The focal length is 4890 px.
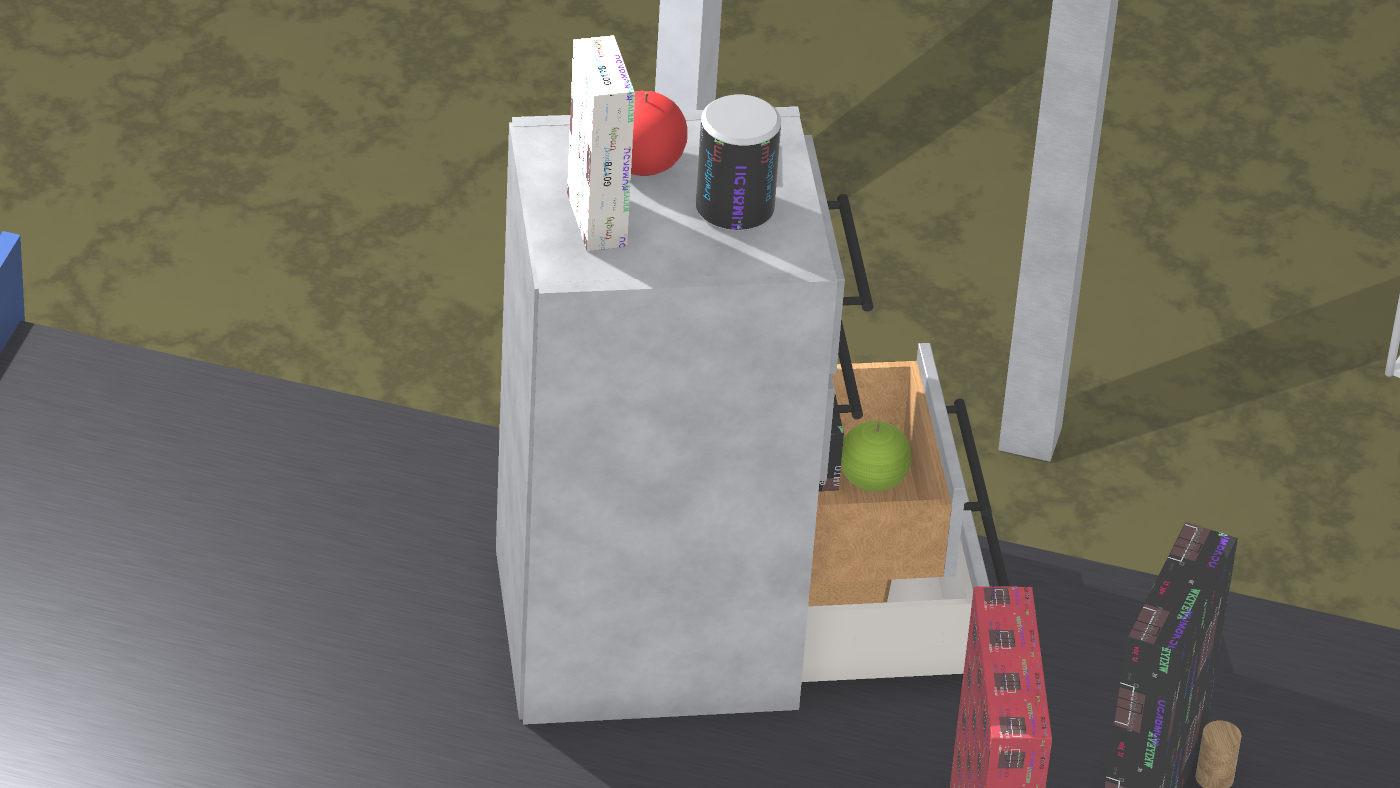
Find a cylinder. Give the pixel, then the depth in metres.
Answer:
(1218, 755), 4.790 metres

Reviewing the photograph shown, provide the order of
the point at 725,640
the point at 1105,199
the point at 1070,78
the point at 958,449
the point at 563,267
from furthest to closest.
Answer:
1. the point at 1105,199
2. the point at 958,449
3. the point at 1070,78
4. the point at 725,640
5. the point at 563,267

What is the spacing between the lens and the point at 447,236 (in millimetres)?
6748

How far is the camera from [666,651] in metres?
4.802

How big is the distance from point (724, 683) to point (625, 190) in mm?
598

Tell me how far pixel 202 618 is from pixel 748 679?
56.1cm

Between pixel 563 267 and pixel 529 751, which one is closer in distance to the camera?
pixel 563 267

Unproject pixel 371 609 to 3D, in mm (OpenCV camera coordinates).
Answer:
(-333, 218, 4957)

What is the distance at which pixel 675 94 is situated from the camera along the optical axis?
6426 millimetres

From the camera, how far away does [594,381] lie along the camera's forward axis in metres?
4.556

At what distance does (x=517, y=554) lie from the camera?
15.695ft

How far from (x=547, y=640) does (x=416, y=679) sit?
18.1 cm

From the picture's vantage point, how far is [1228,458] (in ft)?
21.268

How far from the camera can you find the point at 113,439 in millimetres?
5130

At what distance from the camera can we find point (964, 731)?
4.674 metres

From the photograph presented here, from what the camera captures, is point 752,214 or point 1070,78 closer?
point 752,214

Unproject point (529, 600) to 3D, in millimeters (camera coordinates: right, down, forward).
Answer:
(-165, 200, 4733)

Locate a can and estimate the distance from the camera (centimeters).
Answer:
[738, 162], 450.1 centimeters

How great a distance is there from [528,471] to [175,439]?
2.089 ft
